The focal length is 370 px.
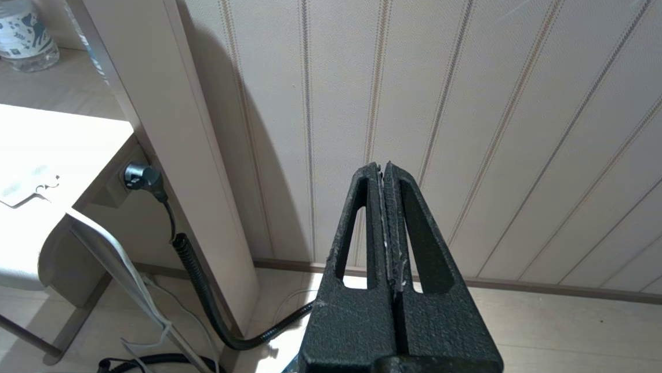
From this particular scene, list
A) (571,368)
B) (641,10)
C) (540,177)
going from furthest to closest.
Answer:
(571,368), (540,177), (641,10)

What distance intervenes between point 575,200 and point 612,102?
318mm

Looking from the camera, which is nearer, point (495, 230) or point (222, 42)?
point (222, 42)

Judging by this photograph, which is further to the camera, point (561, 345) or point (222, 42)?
point (561, 345)

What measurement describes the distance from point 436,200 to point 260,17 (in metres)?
0.63

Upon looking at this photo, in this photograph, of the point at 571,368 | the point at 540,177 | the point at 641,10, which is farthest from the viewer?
the point at 571,368

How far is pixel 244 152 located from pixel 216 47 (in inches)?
10.57

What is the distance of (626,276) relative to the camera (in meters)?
1.21

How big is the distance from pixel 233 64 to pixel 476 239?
0.83 m

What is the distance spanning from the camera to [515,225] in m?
1.06

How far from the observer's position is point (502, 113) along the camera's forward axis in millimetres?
788

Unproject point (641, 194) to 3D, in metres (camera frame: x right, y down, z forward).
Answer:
(0.820, 0.021, 0.935)

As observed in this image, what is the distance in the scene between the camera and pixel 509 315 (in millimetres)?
1366

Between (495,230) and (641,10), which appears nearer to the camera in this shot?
(641,10)

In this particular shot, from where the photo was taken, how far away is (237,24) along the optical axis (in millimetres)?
694

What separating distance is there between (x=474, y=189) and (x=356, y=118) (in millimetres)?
384

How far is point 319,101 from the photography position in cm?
80.8

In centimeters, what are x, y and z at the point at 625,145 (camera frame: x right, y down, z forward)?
(67.8, -9.4, 81.7)

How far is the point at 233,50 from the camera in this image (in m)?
0.74

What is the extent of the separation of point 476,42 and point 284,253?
0.86 m

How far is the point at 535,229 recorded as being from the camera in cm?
107.0

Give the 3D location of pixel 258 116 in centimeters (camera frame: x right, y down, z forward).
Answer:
(-16.2, -15.8, 85.2)

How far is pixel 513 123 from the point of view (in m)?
0.80
